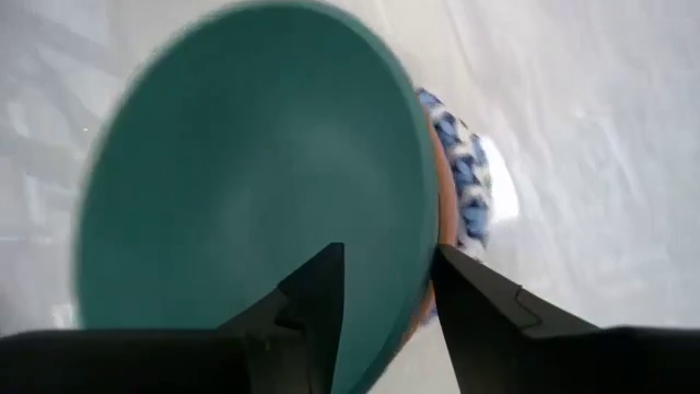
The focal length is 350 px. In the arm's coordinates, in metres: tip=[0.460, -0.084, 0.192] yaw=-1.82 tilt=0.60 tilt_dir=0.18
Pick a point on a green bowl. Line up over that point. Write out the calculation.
Green bowl: pixel (264, 163)
Where the gripper would land: (425, 261)
Offset right in the picture ~ -0.070 m
Offset up in the picture ~ 0.048 m
Picture right, in the arm's axes = (cos(yaw), sin(yaw)) = (cos(-1.82), sin(-1.82)) = (-0.247, -0.969)
Picture up, in the arm's axes = (-sin(yaw), cos(yaw)) = (0.969, -0.247)
Move = offset right * picture right + offset up * picture up = -0.070 * (-0.247, -0.969) + 0.048 * (0.969, -0.247) = (0.064, 0.056) m
Goal = tip + move = (0.460, -0.084) + (0.064, 0.056) = (0.524, -0.028) m
Length of the move = sqrt(0.064**2 + 0.056**2) = 0.085 m
Lined up before moving (within 0.02 m)? 0.085 >= 0.02, so no
